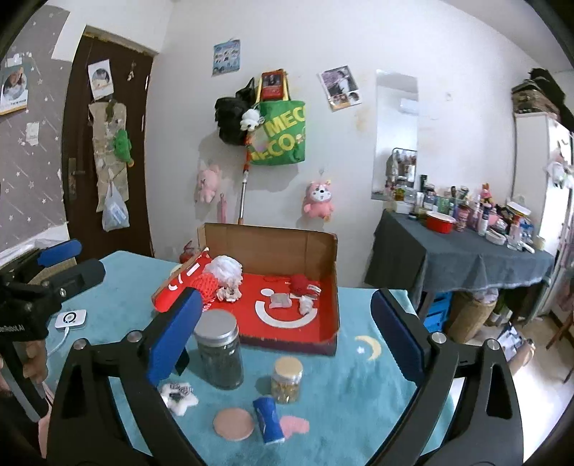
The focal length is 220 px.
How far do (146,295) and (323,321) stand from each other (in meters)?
0.425

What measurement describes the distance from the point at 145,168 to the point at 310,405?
1.907 meters

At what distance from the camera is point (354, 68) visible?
1082 mm

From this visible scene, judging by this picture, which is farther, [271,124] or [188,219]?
[188,219]

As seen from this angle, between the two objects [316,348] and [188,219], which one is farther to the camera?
[188,219]

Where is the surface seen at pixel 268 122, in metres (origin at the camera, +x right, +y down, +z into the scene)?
(-0.092, -0.575, 1.101)

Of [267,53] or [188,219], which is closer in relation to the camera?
[267,53]

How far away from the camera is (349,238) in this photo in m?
1.430

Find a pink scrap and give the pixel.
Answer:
(295,427)

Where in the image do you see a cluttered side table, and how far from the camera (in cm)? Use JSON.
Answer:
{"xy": [466, 258], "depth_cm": 67.5}

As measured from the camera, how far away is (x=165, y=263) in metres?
0.622

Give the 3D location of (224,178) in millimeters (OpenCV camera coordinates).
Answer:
(-410, -345, 1443)

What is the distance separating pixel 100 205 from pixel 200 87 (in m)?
1.071

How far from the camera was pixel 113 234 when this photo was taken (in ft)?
4.084

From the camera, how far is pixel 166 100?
1327mm

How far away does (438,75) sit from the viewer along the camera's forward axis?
37.77 inches

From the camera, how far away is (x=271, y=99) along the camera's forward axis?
1.126 meters

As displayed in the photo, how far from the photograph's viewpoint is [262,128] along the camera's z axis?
3.691 ft

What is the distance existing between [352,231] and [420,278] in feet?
2.351
